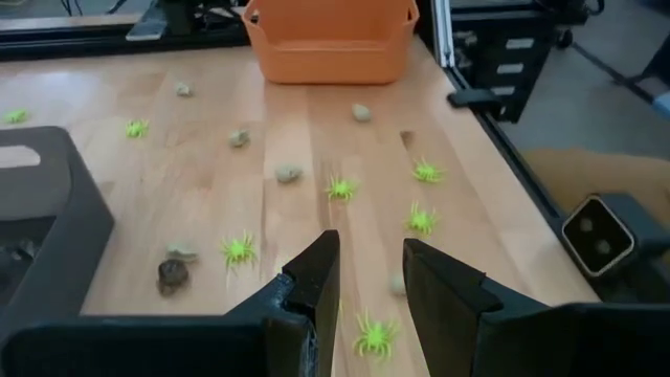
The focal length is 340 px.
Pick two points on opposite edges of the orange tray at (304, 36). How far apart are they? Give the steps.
Actual size ≈ 18.7 cm
Edges: (251, 41), (409, 41)
Apparent size = 409 - 251 = 158 px
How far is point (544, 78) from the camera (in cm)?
216.4
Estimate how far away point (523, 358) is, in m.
0.046
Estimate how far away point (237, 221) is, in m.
0.282
